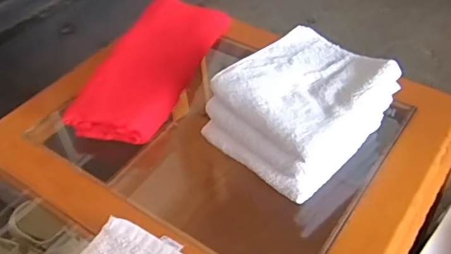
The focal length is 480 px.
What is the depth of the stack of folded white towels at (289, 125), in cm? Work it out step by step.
Edges: (394, 60), (293, 202)
True size ~ 22.2 cm
Size in the image = sqrt((394 - 293)**2 + (202 - 60)**2) = 174 px
Depth = focal length * true size / size in the image = 480 * 22.2 / 174 = 61.2 cm
